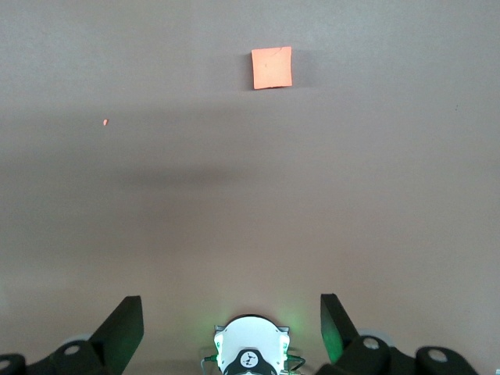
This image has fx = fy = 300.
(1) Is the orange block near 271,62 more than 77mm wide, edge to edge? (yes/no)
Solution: no
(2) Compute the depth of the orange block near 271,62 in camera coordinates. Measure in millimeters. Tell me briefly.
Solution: The orange block near 271,62 is at a depth of 488mm.
